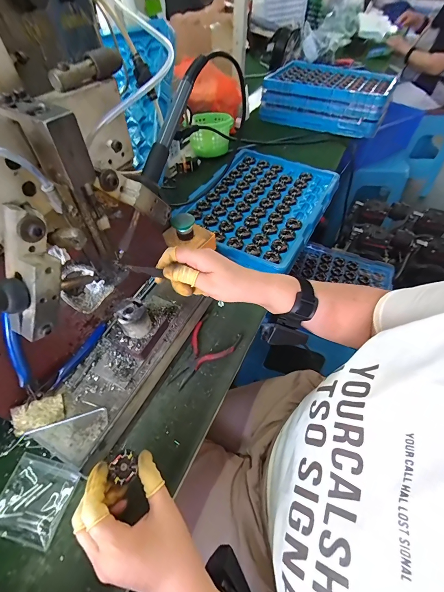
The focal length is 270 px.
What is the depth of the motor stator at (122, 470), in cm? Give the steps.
Edge pixels: (123, 450), (123, 486)
Actual span across the view: about 3.7 cm
Span in the image = 486 - 450 = 36 px
Depth = focal length * actual span / span in the image = 270 * 3.7 / 36 = 27.8 cm
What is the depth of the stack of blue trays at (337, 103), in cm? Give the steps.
Edge pixels: (262, 85), (387, 108)
Actual span across the view: about 42.1 cm
Span in the image = sqrt((387 - 262)^2 + (108 - 85)^2) = 127 px
Depth = focal length * actual span / span in the image = 270 * 42.1 / 127 = 89.5 cm
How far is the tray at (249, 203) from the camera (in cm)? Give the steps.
Edge pixels: (297, 163), (238, 264)
Actual span across the view: about 26.5 cm
Span in the image = sqrt((297 - 238)^2 + (264 - 163)^2) = 117 px
Depth = focal length * actual span / span in the image = 270 * 26.5 / 117 = 61.2 cm
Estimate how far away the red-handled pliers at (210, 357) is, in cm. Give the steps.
Edge pixels: (203, 317), (169, 384)
Actual span across the view: about 11.0 cm
Span in the image = sqrt((203 - 169)^2 + (384 - 317)^2) = 75 px
Depth = focal length * actual span / span in the image = 270 * 11.0 / 75 = 39.6 cm
